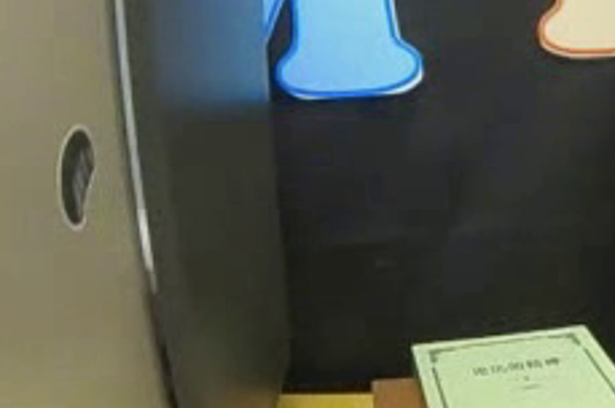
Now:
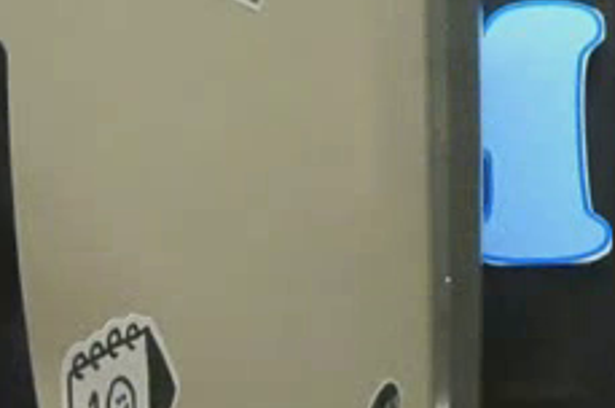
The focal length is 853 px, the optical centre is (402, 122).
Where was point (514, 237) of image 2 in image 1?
[318, 68]
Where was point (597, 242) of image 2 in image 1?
[406, 73]
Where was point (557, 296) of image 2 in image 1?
[366, 130]
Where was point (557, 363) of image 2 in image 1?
[370, 204]
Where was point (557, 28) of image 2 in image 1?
out of view
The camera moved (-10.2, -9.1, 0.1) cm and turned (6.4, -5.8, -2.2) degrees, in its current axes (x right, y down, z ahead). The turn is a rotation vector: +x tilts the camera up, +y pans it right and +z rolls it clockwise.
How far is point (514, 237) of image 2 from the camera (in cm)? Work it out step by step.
In image 1: (318, 68)
Lens distortion: too large to triangulate
Depth ~ 80.5 cm
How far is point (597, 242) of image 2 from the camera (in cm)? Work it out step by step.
In image 1: (406, 73)
Lens distortion: too large to triangulate
Depth ~ 80.8 cm
